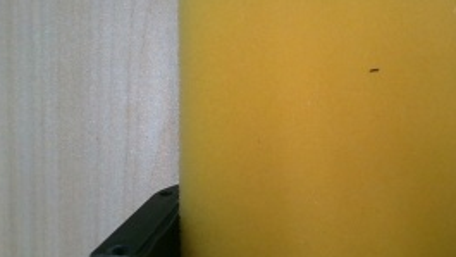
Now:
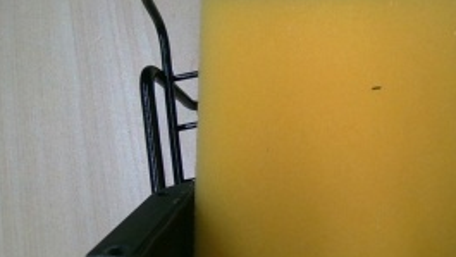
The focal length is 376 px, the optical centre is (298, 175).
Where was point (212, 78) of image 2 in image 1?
moved
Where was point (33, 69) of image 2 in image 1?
out of view
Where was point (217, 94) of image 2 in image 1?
moved
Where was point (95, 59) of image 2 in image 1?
out of view
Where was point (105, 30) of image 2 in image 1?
out of view
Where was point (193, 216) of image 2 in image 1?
on the gripper
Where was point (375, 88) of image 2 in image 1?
moved
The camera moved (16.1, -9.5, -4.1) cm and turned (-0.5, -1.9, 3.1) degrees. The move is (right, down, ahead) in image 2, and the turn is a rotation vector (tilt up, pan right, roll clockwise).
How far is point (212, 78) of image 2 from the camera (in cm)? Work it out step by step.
Same point in image 1: it moved, so can't triangulate
Depth ≈ 7.9 cm
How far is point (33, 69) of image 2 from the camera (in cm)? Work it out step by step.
Same point in image 1: out of view, so can't triangulate
Depth ≈ 16.9 cm
